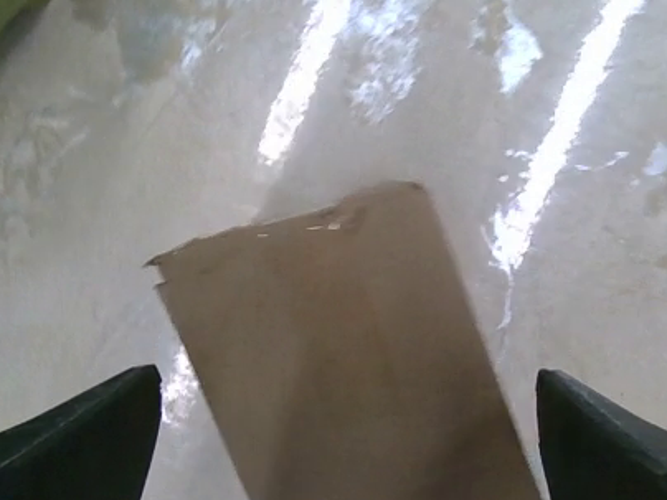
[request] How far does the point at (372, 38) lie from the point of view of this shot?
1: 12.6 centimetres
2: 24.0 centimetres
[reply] 2
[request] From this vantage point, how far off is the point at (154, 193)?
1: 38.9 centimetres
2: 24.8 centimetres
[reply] 2
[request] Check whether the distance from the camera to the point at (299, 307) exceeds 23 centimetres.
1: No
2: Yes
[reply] 1
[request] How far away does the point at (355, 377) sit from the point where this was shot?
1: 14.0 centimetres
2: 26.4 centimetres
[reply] 1
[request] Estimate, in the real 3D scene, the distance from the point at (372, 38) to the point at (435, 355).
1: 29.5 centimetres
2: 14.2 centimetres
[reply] 2
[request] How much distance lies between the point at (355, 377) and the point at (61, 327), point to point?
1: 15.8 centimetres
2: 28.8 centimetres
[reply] 1
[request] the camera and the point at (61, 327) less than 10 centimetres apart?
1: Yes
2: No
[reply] 2
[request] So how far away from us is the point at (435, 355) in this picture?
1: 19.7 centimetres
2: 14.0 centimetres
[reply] 2
